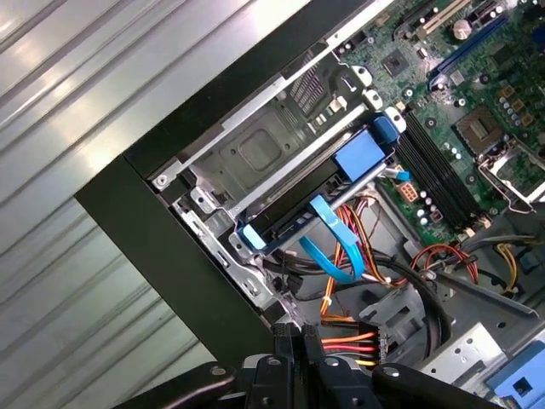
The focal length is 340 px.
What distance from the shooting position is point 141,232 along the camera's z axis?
0.185 metres

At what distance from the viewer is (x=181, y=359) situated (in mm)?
367

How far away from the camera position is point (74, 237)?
1.160ft

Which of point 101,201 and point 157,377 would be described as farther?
point 157,377

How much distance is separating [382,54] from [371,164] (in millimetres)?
194

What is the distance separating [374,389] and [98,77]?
1.224 ft

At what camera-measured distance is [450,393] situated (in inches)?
3.71

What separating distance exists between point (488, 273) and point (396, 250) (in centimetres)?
10.9

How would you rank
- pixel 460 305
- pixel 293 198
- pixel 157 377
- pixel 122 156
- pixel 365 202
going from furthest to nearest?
pixel 157 377 → pixel 365 202 → pixel 460 305 → pixel 293 198 → pixel 122 156

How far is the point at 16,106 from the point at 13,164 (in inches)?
2.37

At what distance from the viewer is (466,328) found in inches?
8.55

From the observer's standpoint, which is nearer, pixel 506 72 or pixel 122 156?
pixel 122 156

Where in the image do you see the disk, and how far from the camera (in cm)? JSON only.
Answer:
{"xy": [300, 207], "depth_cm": 21.0}

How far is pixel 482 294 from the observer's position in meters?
0.274

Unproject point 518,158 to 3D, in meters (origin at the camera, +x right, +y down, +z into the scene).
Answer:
(0.264, -0.054, 0.358)

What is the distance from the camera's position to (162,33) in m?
0.346

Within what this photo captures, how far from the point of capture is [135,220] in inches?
7.26

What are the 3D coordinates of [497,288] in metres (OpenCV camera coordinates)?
(0.254, 0.089, 0.375)
